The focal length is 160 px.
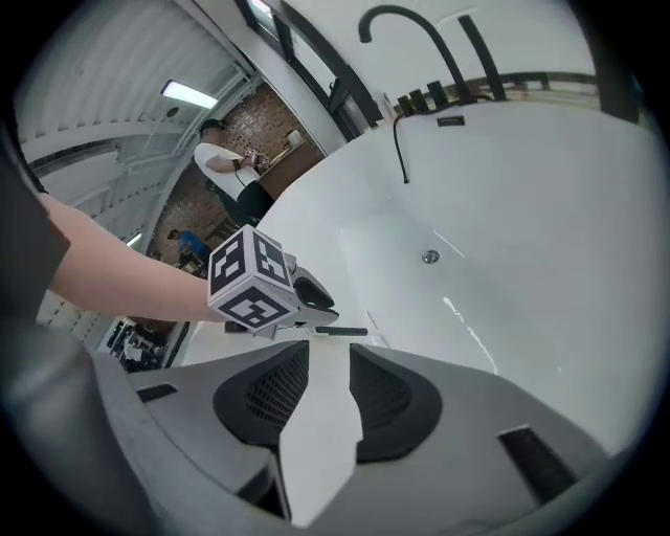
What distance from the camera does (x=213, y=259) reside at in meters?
0.133

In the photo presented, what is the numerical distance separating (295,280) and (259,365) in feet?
0.611

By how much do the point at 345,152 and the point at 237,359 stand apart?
2.975ft

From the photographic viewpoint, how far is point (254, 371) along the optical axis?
0.062 metres

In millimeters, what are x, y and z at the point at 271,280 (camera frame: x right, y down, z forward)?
(-57, 13, 134)

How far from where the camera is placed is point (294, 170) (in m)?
0.907

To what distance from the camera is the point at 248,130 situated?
1.808 meters

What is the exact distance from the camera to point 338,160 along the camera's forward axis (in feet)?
2.386

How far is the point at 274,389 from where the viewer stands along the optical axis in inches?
2.68

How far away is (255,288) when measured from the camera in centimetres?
12.1

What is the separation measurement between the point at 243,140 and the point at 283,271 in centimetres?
295.5

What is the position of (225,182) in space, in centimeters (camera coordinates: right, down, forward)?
(-83.7, -63.1, 97.5)

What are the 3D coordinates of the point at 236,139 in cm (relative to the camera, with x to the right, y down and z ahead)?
(-157.0, -198.1, 184.2)

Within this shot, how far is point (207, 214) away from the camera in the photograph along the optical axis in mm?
2321

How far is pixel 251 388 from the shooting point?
5.4 cm

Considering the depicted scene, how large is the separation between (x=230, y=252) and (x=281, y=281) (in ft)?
0.178
